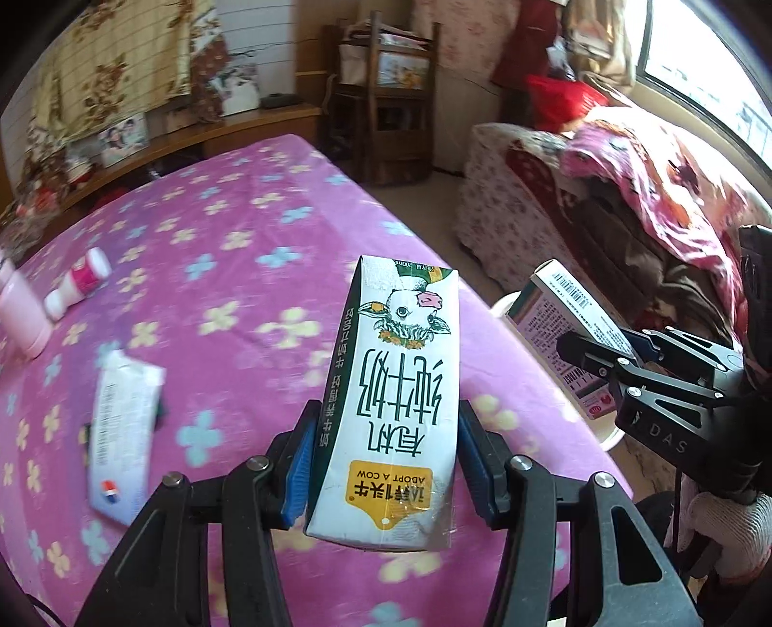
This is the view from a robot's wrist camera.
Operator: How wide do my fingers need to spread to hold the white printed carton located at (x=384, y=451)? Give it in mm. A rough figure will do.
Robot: 46mm
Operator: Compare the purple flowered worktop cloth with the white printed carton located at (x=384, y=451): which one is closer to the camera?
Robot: the white printed carton
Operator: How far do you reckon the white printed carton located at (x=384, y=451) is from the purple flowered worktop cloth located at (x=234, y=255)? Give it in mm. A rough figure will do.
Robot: 287mm
